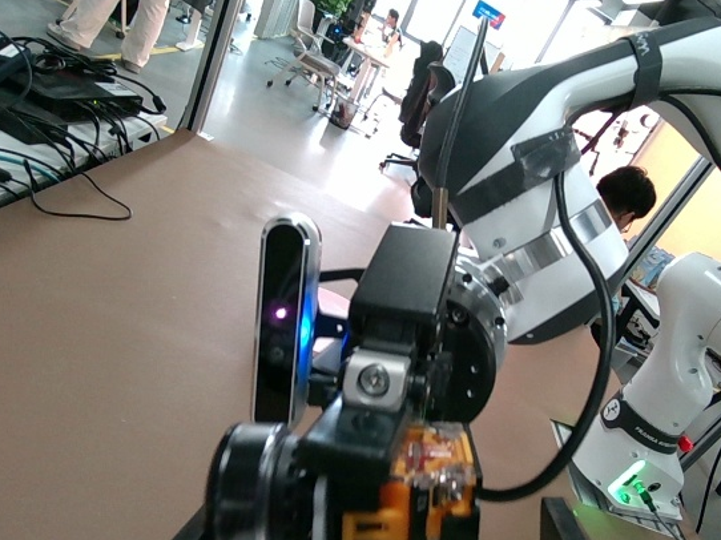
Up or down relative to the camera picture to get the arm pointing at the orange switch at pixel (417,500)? up
